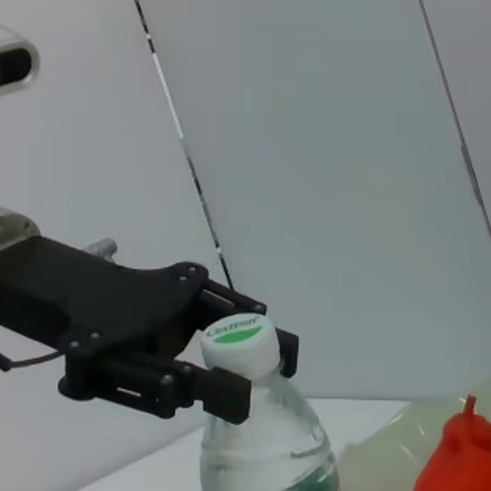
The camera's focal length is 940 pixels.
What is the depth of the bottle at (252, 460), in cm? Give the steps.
True size ≈ 5.7 cm
Endpoints: (202, 470), (328, 447)
Apparent size = √((328 - 202)² + (470 - 447)²) = 128 px
Depth = focal length × true size / apparent size = 940 × 5.7 / 128 = 41.9 cm
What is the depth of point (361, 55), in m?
0.782
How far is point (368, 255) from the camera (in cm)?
85.3
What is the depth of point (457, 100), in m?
0.717
